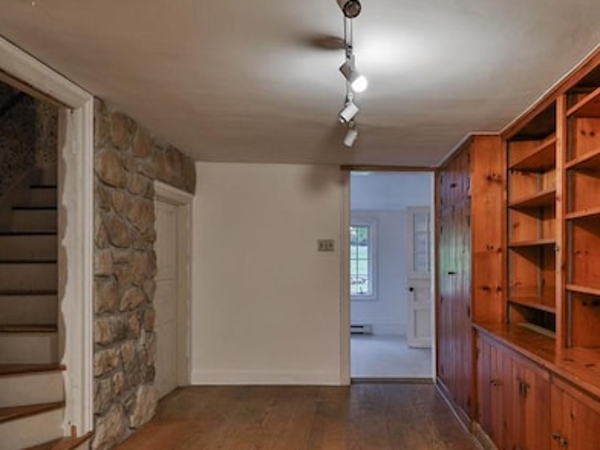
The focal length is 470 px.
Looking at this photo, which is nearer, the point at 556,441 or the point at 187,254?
the point at 556,441

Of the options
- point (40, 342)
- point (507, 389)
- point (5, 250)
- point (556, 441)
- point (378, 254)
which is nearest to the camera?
point (556, 441)

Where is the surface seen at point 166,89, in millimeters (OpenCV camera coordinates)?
(-734, -749, 2798)

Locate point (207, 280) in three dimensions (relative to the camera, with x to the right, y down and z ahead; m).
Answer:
(-0.89, 0.56, 4.74)

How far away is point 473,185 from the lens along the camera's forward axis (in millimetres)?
3363

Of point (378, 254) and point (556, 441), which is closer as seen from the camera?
point (556, 441)

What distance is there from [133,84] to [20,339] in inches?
67.0

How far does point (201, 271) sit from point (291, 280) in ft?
2.92

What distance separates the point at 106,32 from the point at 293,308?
3098mm

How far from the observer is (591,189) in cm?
228

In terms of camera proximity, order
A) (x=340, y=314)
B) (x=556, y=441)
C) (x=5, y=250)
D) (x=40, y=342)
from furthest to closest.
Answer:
(x=340, y=314) > (x=5, y=250) > (x=40, y=342) > (x=556, y=441)

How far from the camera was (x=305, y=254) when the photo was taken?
469 centimetres

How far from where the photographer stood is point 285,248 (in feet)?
15.5

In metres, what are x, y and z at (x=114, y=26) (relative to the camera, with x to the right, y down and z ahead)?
(-0.74, -0.80, 2.07)

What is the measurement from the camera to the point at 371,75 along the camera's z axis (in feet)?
7.97

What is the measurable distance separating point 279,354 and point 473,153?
2.64m

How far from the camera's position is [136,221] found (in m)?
3.54

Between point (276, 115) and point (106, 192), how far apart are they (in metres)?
1.17

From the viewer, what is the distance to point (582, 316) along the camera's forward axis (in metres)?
2.20

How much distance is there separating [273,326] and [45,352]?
2.09 meters

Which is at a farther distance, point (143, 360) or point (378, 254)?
point (378, 254)

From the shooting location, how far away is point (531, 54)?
209 centimetres

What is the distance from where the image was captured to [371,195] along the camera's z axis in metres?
7.95
